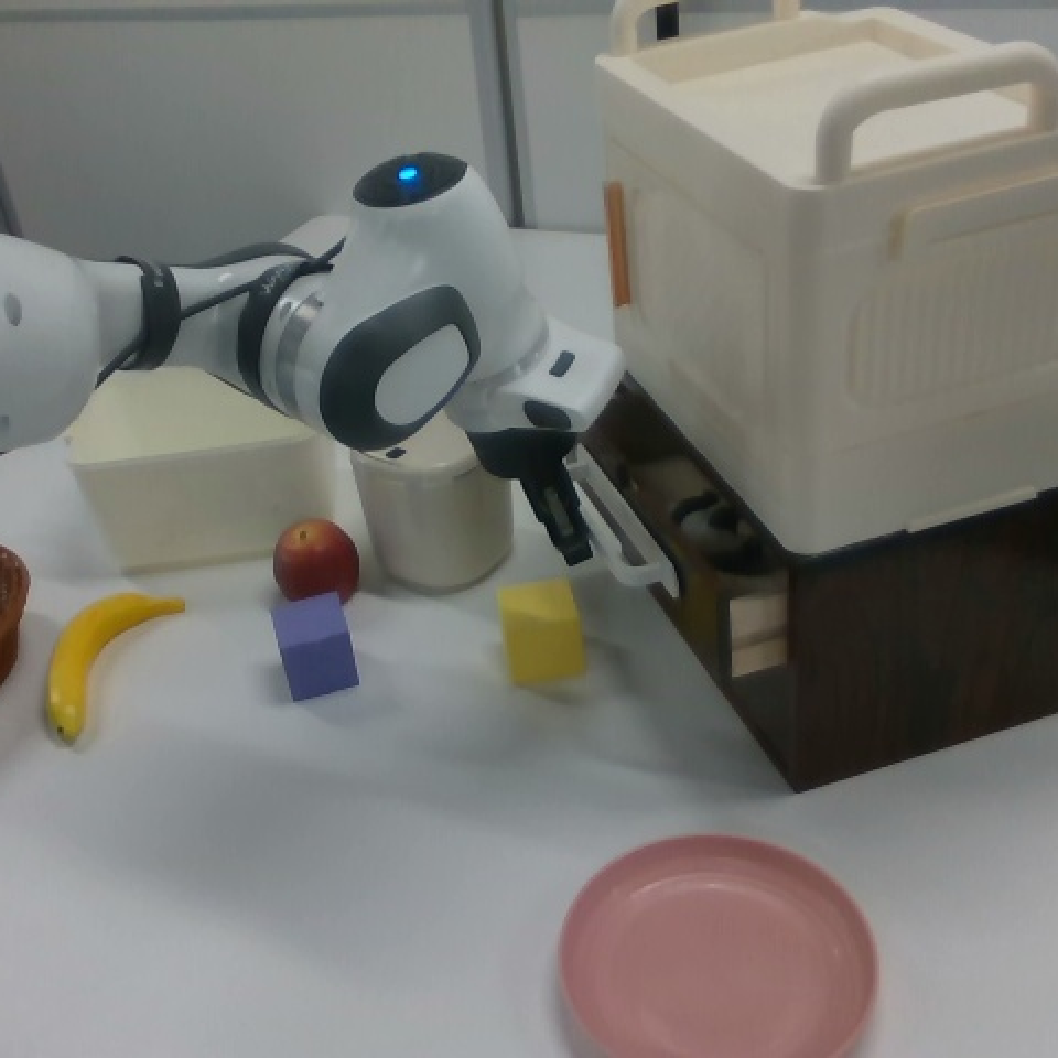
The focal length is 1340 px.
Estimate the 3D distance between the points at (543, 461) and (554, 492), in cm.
3.0
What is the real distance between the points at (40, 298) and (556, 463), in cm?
39.9
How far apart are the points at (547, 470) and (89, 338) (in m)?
0.365
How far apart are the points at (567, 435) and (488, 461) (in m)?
0.057
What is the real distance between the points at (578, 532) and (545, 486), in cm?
4.0
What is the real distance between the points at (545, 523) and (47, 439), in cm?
41.9
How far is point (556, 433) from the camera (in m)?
0.904
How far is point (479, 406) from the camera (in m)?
0.864
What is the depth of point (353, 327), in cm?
76.1
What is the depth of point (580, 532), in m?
0.931
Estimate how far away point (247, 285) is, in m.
0.822
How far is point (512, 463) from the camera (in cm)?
91.1
